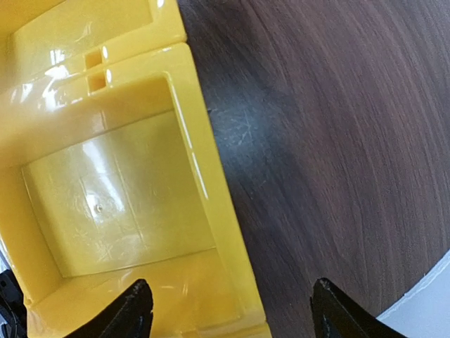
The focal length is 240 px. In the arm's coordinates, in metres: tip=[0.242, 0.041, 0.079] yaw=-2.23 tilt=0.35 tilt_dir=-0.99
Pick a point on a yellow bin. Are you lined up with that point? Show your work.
Yellow bin: pixel (114, 196)
Spot straight below the gripper: (232, 295)
Gap right in the image ≈ -0.073 m
Gap up in the image ≈ 0.031 m
Image right, in the arm's axes = (cos(yaw), sin(yaw)) = (cos(-2.23), sin(-2.23)) = (-0.612, -0.790)
Image up, in the arm's axes = (-sin(yaw), cos(yaw)) = (0.790, -0.612)
Move = gap right × image right + gap up × image up = -0.073 × (-0.612, -0.790) + 0.031 × (0.790, -0.612) = (0.069, 0.039) m
Target = tip + move = (0.242, 0.041) + (0.069, 0.039) = (0.311, 0.080) m
Length of the move = √(0.069² + 0.039²) = 0.079 m
Lined up (within 0.02 m)? 0.079 ≥ 0.02, so no
